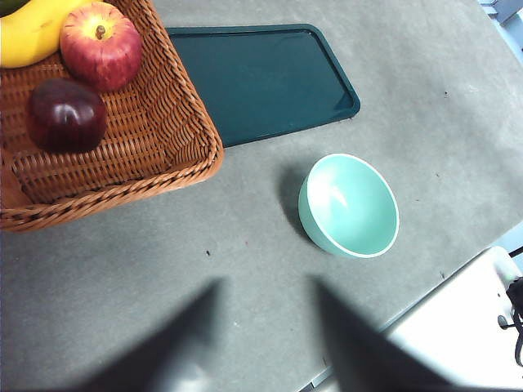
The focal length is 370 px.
### which way to nudge the arm for the mint green bowl seen at (350, 205), left or right
[A] left [B] right
B

### how far is the mint green bowl seen at (350, 205) in front of gripper along the direction its pointing
[A] 0.080 m [B] 0.330 m [C] 0.670 m [D] 0.163 m
B

